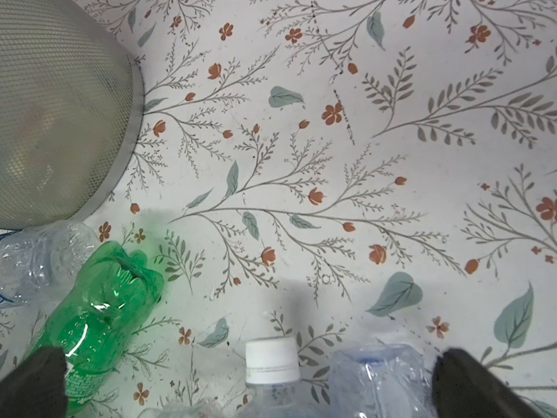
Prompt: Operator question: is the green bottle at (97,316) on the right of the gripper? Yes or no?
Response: no

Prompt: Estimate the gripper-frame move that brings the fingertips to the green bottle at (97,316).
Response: left 117mm, down 142mm, forward 143mm

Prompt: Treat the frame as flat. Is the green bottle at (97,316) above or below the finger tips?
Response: above

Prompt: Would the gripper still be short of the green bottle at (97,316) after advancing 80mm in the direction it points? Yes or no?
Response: yes

